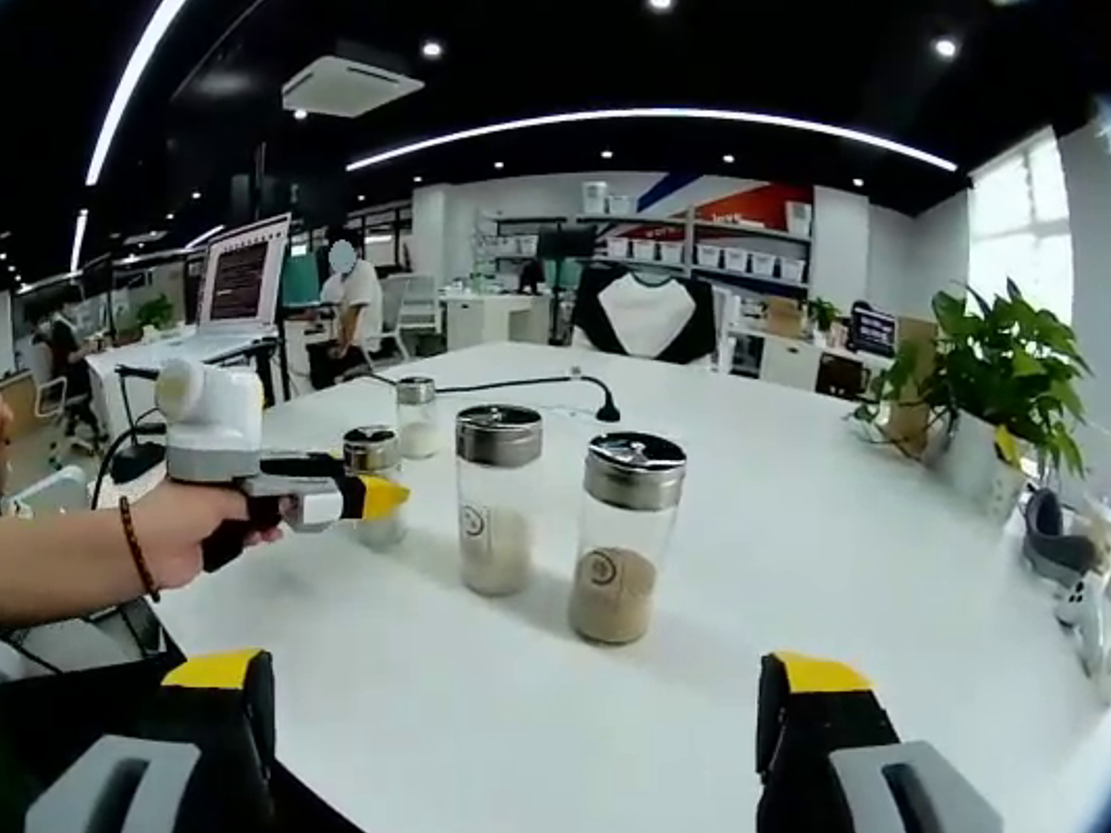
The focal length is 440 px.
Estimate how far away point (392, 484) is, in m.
0.314
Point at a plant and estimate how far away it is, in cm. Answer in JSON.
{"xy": [822, 311], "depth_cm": 239.3}
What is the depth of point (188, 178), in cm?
302.1
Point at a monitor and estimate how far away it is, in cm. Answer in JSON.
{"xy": [244, 263], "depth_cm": 73.0}
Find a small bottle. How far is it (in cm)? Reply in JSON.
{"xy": [633, 471], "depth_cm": 20.5}
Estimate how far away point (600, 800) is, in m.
0.155
